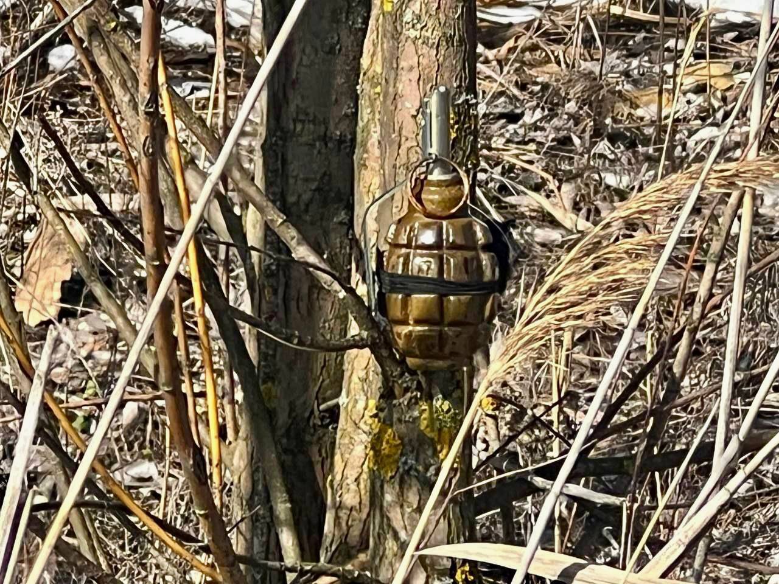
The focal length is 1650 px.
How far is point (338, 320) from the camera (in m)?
0.96
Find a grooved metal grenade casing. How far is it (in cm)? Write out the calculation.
Location: (448, 263)
Opposite edges: (439, 368), (442, 178)
Size in the image = sqrt((442 - 439)^2 + (368 - 178)^2) = 190 px
Real size: about 8.7 cm
Depth = focal length * real size / size in the image = 1650 * 8.7 / 190 = 75.6 cm
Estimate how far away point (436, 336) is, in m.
0.76
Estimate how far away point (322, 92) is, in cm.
93.2
